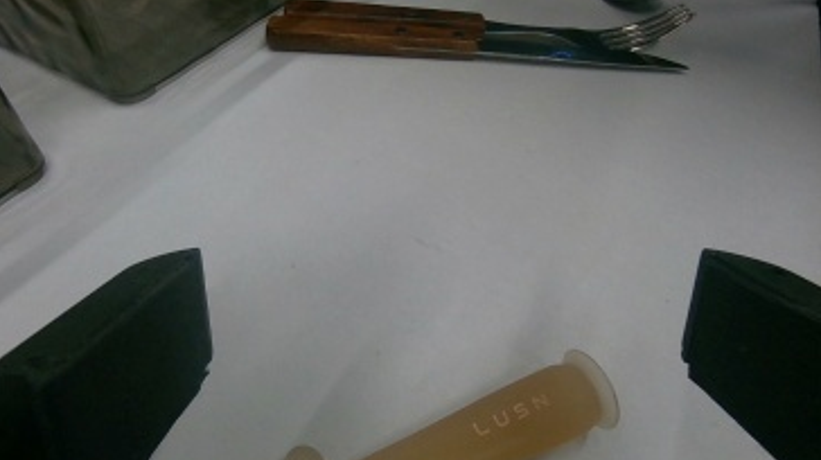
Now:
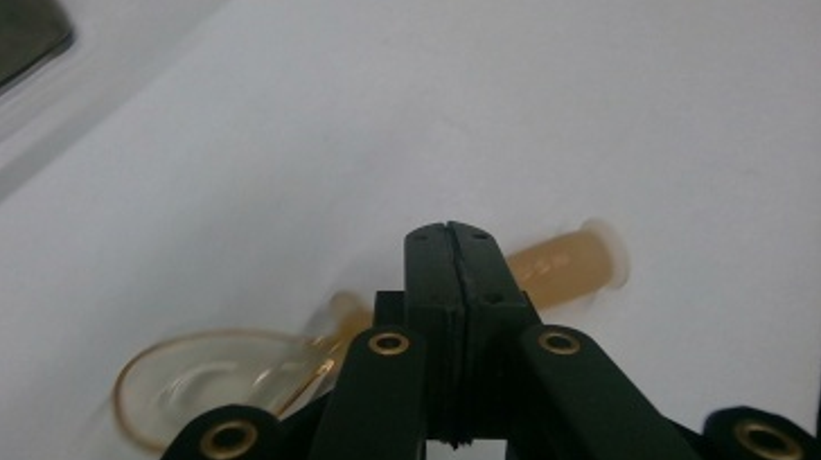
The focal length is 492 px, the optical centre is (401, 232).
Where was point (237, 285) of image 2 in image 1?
[187, 437]
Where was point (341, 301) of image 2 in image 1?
[298, 456]
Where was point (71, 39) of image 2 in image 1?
[41, 171]
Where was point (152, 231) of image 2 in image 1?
hidden
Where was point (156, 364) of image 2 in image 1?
out of view
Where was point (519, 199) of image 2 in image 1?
[498, 324]
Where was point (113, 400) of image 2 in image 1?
out of view
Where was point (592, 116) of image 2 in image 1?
[570, 230]
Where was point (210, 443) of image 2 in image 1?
on the gripper
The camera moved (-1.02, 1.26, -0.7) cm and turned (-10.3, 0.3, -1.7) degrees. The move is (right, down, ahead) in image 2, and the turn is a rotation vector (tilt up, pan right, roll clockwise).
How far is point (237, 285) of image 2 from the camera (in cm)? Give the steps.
Same point in image 1: (187, 437)
Lens distortion: small
With the camera's turn undone = (187, 437) rotated by (10.3, -0.3, 1.7) degrees = (191, 334)
Parallax in y = 334 − 285 = 49 px
Pixels from centre = 334 − 232 = 102 px
Depth = (focal length × move down − pixels from centre × move ahead) / parallax = (492 × 1.26 − 102 × (-0.7)) / 49 = (619.92 − (-71.4)) / 49 = 691.32 / 49 = 14.1 cm
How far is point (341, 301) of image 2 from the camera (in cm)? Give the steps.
Same point in image 1: (298, 456)
Lens distortion: small
With the camera's turn undone = (298, 456) rotated by (10.3, -0.3, 1.7) degrees = (297, 354)
Parallax in y = 354 − 301 = 53 px
Pixels from centre = 354 − 232 = 122 px
Depth = (focal length × move down − pixels from centre × move ahead) / parallax = (492 × 1.26 − 122 × (-0.7)) / 53 = (619.92 − (-85.4)) / 53 = 705.32 / 53 = 13.3 cm
